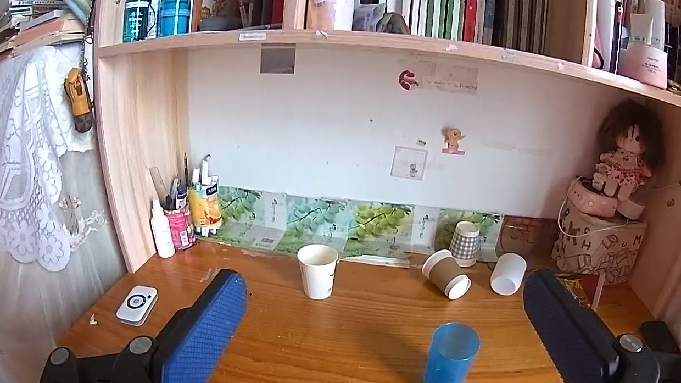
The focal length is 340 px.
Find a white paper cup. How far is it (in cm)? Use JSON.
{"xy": [318, 271], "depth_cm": 55.8}
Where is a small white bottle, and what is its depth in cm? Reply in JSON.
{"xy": [162, 230], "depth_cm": 61.8}
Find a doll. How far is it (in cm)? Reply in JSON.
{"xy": [625, 160], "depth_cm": 60.4}
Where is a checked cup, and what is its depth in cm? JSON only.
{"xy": [464, 243], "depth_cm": 71.0}
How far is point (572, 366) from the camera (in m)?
0.07
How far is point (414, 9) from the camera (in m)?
0.49
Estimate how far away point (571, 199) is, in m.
0.69
